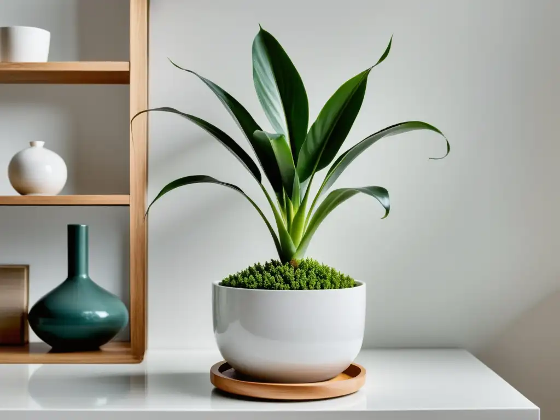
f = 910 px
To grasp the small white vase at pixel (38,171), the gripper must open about 8.1 centimetres.
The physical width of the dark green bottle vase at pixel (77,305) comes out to 12.4 centimetres.
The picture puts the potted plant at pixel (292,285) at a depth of 106.7 centimetres.
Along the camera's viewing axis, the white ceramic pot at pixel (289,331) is 105.0 centimetres out.
